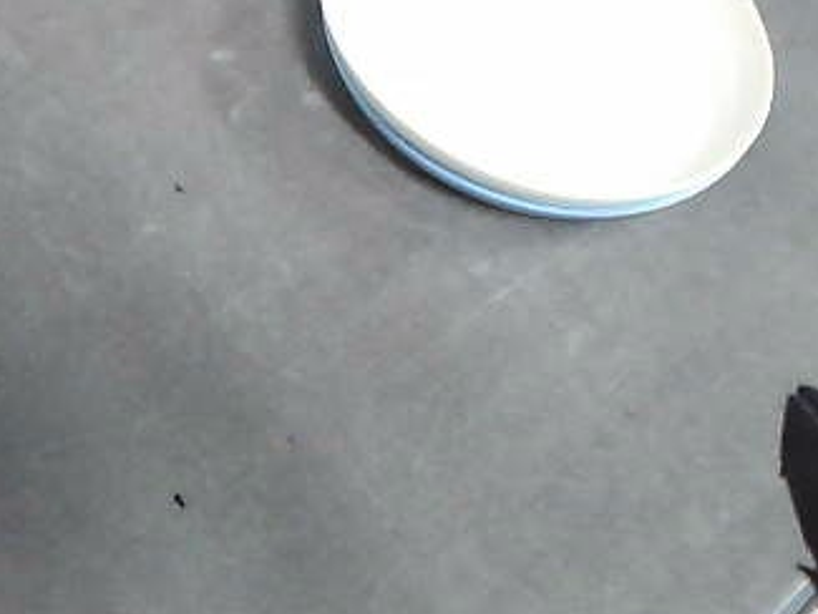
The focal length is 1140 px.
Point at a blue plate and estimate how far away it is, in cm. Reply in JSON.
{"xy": [411, 154], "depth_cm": 46.0}
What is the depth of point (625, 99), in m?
0.499
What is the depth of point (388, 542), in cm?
38.8
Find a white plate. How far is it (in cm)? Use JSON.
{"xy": [542, 28], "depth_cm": 51.8}
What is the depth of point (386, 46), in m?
0.491
